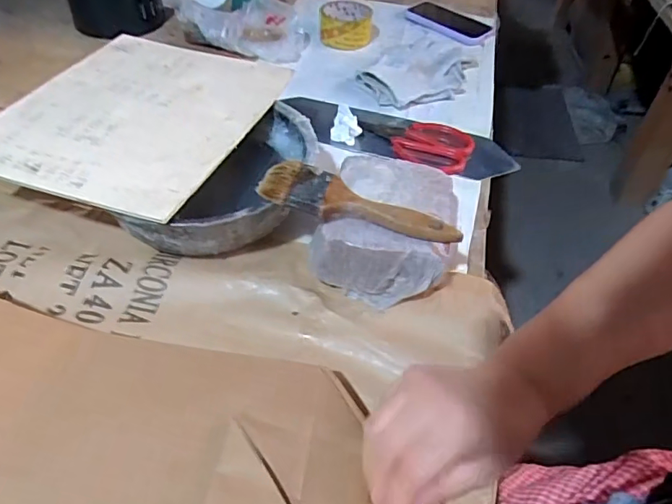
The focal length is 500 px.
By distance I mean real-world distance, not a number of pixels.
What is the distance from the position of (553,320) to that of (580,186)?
1.544m

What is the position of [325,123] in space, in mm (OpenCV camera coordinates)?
(-14, -169, 661)

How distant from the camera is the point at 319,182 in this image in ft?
1.451

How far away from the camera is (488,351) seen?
42.9 cm

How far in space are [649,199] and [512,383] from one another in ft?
4.931

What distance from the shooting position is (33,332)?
371mm

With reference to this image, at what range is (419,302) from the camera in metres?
0.459

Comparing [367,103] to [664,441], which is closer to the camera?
[367,103]

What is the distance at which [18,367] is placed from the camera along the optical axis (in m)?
0.349

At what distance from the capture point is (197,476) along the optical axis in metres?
0.307

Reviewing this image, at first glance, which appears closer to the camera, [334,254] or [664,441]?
[334,254]

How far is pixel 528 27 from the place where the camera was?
2256 mm

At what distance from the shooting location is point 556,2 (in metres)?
2.324

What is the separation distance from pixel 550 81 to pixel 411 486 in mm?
2113

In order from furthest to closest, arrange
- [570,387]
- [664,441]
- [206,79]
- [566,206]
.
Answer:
[566,206], [664,441], [206,79], [570,387]

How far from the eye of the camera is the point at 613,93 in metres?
2.010

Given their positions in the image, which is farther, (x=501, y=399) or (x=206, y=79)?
(x=206, y=79)

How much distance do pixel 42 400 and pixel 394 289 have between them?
0.280 m

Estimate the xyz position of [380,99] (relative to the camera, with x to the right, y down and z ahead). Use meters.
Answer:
(0.064, -0.219, 0.723)

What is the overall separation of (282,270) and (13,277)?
0.802ft

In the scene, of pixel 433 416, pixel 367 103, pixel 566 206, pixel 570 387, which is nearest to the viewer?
pixel 433 416

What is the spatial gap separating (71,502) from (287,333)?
0.643ft

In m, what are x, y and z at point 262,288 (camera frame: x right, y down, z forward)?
(-0.067, 0.034, 0.464)
